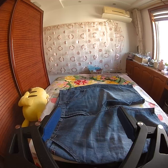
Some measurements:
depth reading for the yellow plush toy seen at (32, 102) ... 51.1 centimetres
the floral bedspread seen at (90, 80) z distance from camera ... 134.4 centimetres
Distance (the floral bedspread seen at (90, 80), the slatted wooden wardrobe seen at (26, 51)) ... 108.5 centimetres
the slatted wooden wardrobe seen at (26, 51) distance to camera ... 70.7 centimetres
